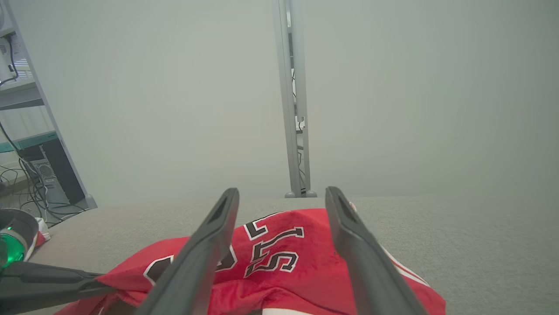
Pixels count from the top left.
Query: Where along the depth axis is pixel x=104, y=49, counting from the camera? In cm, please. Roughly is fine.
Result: 70 cm.
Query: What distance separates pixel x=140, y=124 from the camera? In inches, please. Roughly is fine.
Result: 31 in, roughly.
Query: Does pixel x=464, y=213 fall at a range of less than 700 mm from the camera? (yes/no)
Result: yes
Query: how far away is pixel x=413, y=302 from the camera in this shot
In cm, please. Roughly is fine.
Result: Roughly 5 cm.
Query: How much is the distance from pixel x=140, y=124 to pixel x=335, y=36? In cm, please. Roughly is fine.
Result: Just about 72 cm.
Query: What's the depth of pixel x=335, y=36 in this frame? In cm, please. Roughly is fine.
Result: About 59 cm from the camera.
